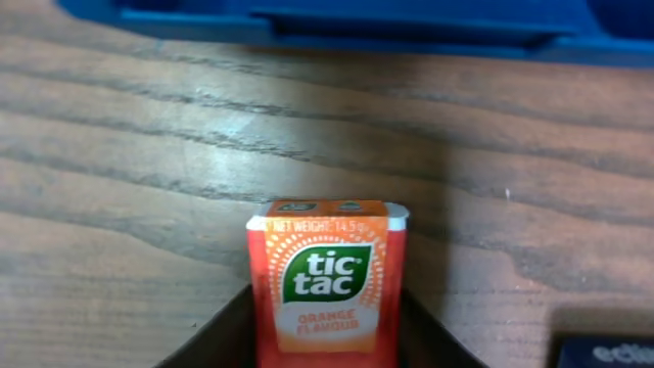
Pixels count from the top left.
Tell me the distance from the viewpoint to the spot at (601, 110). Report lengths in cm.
8.8 centimeters.
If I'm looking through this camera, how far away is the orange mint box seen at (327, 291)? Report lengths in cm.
Depth: 7.6 centimeters.
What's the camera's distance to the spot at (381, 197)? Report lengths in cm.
Somewhere near 9.3 centimeters.
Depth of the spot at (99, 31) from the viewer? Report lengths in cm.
8.6 centimeters.
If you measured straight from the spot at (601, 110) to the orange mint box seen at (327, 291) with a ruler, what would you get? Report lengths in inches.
roughly 3.4 inches
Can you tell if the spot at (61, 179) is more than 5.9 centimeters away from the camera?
Yes.
